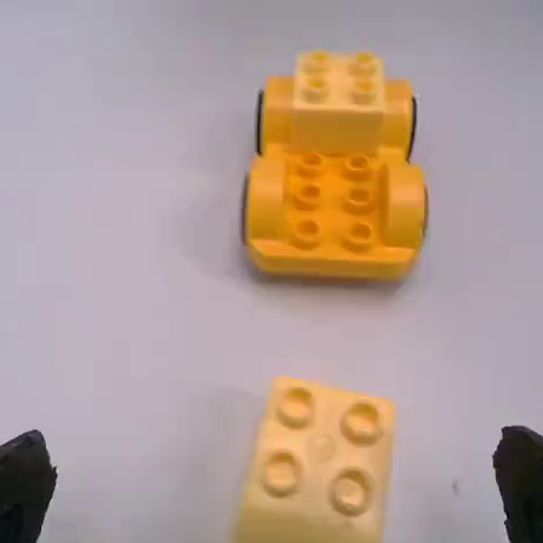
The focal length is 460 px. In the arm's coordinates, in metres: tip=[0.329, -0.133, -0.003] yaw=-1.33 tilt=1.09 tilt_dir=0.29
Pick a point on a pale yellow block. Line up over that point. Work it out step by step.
Pale yellow block: pixel (313, 519)
Going straight down, the gripper lands at: (279, 467)
Gap right in the image ≈ 0.007 m
Gap up in the image ≈ -0.010 m
Image right, in the arm's axes = (cos(yaw), sin(yaw)) = (cos(-1.33), sin(-1.33)) = (0.238, -0.971)
Image up, in the arm's axes = (-sin(yaw), cos(yaw)) = (0.971, 0.238)
Move = gap right * image right + gap up * image up = 0.007 * (0.238, -0.971) + (-0.010) * (0.971, 0.238) = (-0.008, -0.009) m
Target = tip + move = (0.329, -0.133) + (-0.008, -0.009) = (0.321, -0.142) m
Length of the move = sqrt((-0.008)^2 + (-0.009)^2) = 0.012 m
Already lined up (within 0.02 m)? 0.012 < 0.02, so yes
